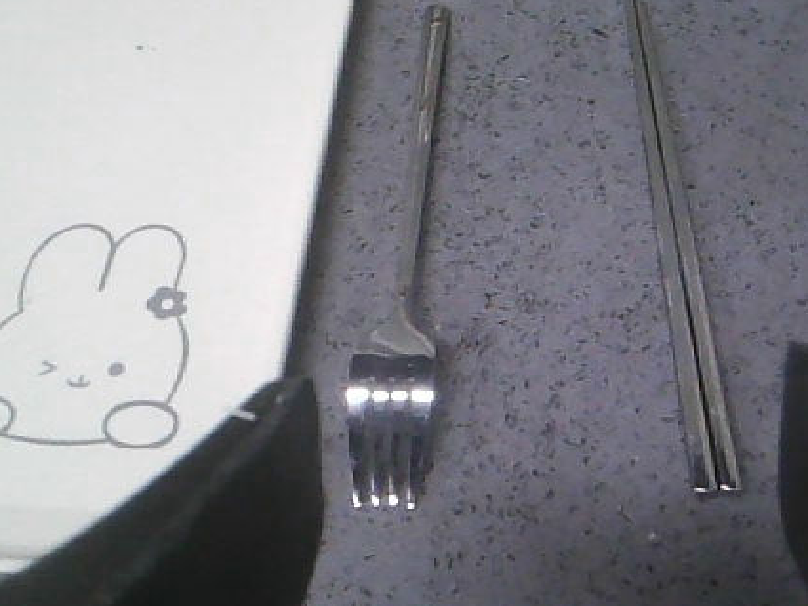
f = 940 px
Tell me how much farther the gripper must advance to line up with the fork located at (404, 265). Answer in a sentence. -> Ignoring sideways offset, the fork located at (404, 265) is ahead of the fingertips along the gripper's axis by 17.1 cm.
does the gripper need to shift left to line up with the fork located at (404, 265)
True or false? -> True
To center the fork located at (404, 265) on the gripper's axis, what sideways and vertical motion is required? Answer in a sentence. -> To line the gripper up with the fork located at (404, 265) in its own frame, it should move 4.7 cm to the left and 5.7 cm down.
